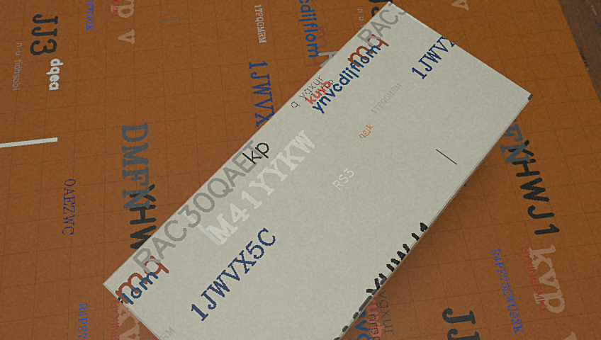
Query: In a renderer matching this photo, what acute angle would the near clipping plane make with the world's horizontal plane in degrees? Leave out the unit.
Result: 24
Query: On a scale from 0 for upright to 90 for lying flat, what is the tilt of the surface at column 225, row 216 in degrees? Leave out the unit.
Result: 90
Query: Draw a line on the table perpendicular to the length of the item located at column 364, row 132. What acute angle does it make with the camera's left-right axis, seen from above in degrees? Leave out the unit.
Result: 39
